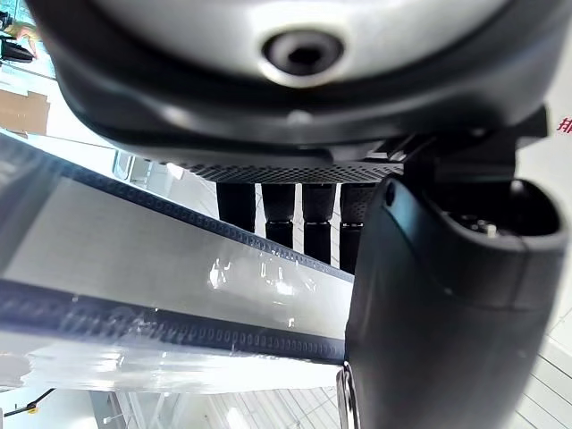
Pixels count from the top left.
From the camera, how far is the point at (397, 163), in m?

0.064 metres

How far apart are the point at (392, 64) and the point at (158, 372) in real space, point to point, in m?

0.093 metres

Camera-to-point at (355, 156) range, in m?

0.059 metres

